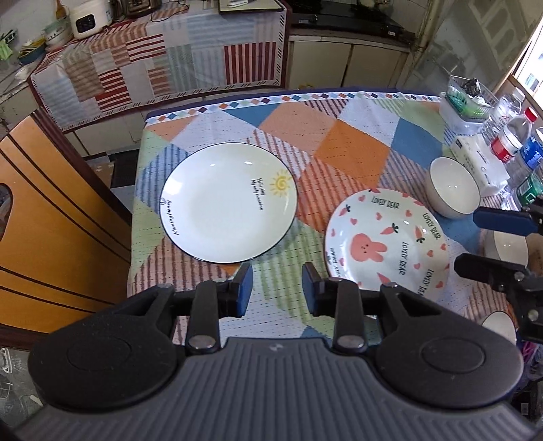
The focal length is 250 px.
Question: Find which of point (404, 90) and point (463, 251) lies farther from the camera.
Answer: point (404, 90)

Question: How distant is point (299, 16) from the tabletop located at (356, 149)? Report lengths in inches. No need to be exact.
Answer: 39 inches

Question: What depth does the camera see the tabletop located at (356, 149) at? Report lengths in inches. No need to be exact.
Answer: 18 inches

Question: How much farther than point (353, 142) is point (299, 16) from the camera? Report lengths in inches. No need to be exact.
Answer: 20 inches

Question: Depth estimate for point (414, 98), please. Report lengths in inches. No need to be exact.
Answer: 22 inches

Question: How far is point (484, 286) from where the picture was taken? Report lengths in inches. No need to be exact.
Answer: 13 inches

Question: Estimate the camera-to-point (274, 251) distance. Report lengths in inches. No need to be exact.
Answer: 14 inches

